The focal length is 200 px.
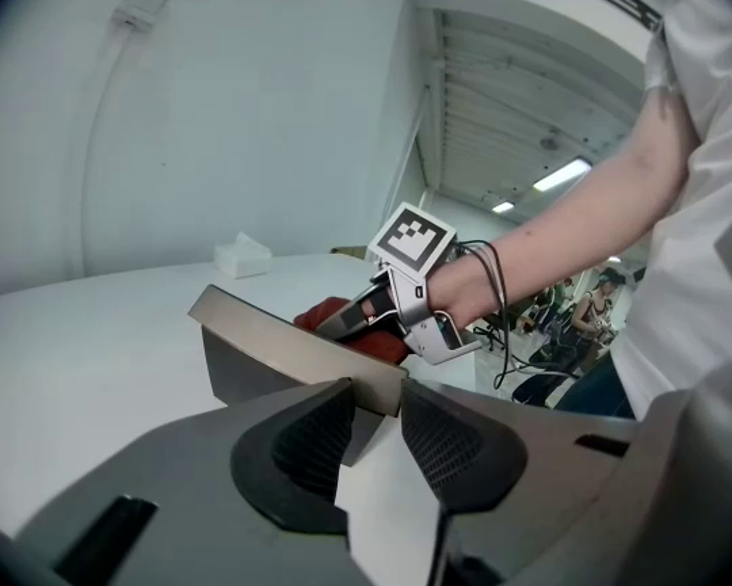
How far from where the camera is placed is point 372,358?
4.41 inches

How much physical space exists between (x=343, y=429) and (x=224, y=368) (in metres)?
0.103

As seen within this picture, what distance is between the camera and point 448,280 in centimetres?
18.5

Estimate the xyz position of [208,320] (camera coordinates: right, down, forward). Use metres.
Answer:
(-0.106, 0.019, 0.118)

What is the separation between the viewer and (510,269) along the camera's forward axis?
0.544 feet

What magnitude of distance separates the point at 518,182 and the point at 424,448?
172.02 inches

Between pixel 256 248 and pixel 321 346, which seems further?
pixel 256 248

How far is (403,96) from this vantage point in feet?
3.648

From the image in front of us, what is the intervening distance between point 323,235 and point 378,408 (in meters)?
1.015

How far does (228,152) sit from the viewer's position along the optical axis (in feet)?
1.301

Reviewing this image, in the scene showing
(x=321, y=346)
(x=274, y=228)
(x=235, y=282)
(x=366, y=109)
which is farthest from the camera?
(x=366, y=109)

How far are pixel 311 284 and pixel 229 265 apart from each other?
184 mm

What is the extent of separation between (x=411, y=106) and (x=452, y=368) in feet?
6.560

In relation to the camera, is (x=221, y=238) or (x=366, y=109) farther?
(x=366, y=109)

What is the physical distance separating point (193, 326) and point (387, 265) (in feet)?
0.857

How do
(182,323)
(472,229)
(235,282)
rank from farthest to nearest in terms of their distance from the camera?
(472,229), (235,282), (182,323)

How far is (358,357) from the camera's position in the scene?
11.2cm

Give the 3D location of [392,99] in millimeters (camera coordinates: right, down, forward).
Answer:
(164, -1240, 1004)

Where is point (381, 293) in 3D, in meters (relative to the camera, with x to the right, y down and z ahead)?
(0.016, 0.001, 0.208)

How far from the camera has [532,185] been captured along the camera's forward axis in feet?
8.881

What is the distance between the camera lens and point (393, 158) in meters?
1.511

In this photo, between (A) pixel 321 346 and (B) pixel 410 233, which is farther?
(B) pixel 410 233

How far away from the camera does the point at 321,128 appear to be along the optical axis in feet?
2.127
